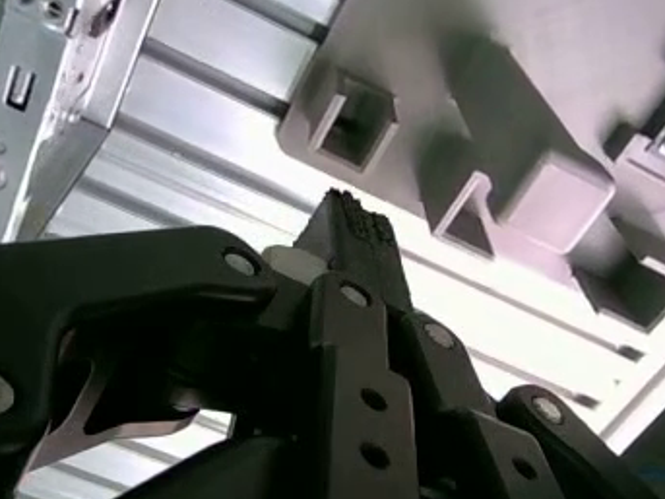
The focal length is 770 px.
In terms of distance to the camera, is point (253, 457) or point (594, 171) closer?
point (253, 457)

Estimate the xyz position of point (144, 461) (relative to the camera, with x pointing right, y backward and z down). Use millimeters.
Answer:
(-121, -481, 136)

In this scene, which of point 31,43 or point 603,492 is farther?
point 31,43

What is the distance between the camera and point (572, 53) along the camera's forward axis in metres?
0.354

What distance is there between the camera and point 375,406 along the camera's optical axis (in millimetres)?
96

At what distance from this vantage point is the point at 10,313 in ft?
0.272

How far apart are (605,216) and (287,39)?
0.595ft

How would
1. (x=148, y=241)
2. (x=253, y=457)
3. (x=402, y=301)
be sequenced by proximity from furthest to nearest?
(x=402, y=301)
(x=148, y=241)
(x=253, y=457)

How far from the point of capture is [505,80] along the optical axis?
314 mm

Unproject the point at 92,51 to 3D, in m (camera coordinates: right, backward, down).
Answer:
(-0.101, -0.322, -0.083)

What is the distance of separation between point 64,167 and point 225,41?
9.7 centimetres

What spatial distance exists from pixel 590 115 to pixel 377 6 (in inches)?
4.44

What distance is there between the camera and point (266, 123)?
1.231 feet

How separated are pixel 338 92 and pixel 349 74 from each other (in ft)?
0.118

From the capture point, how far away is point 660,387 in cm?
45.8

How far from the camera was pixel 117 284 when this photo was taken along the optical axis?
3.81 inches

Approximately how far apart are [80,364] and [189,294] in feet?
0.057

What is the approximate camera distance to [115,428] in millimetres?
106

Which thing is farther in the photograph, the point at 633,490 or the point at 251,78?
the point at 251,78

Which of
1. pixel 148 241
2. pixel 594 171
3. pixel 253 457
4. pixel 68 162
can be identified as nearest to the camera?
pixel 253 457

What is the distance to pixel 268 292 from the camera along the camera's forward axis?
0.387 feet

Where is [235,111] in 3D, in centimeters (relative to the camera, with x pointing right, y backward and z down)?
(-4.7, -37.2, -6.6)
